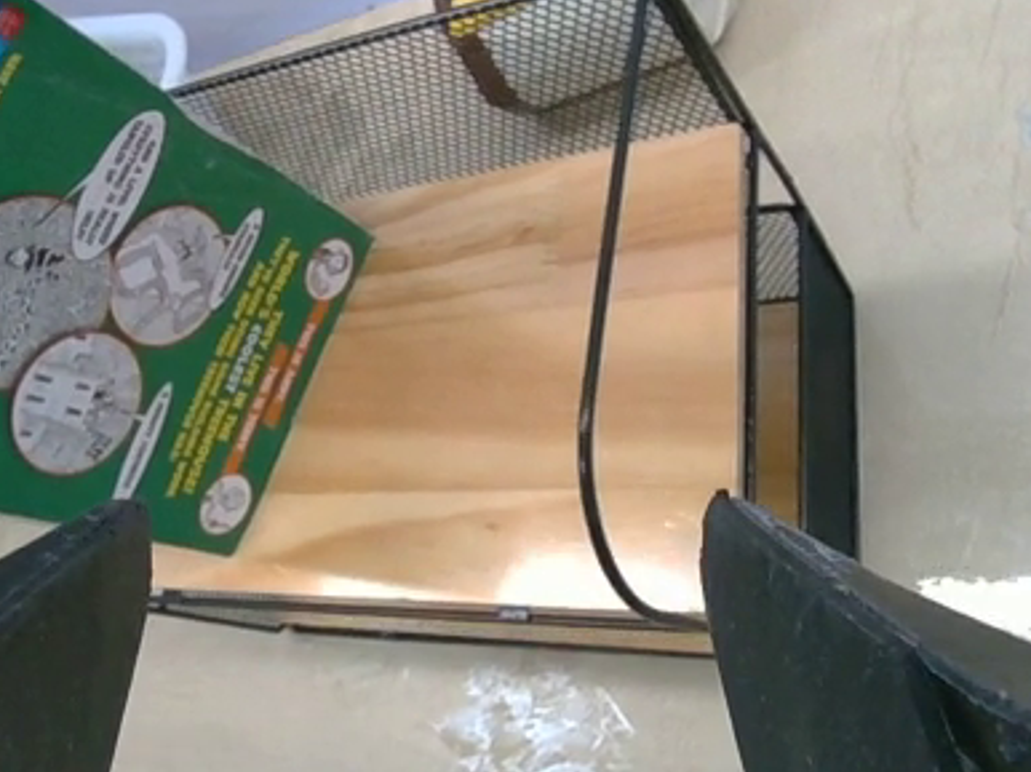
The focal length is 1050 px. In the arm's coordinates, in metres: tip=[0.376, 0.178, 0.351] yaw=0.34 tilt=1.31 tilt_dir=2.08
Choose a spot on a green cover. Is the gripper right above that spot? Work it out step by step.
Green cover: pixel (14, 295)
Spot straight below the gripper: (882, 704)
Error right in the picture ≈ -0.152 m
Error up in the picture ≈ 0.091 m
Picture right, in the arm's axes = (cos(yaw), sin(yaw)) = (cos(0.34), sin(0.34)) = (0.943, 0.333)
Picture up, in the arm's axes = (-sin(yaw), cos(yaw)) = (-0.333, 0.943)
Move = error right · picture right + error up · picture up = -0.152 · (0.943, 0.333) + 0.091 · (-0.333, 0.943) = (-0.174, 0.035) m
Target = tip + move = (0.376, 0.178) + (-0.174, 0.035) = (0.202, 0.213) m
Distance to move = √((-0.174)² + 0.035²) = 0.177 m
Lined up (within 0.02 m)? 0.177 ≥ 0.02, so no
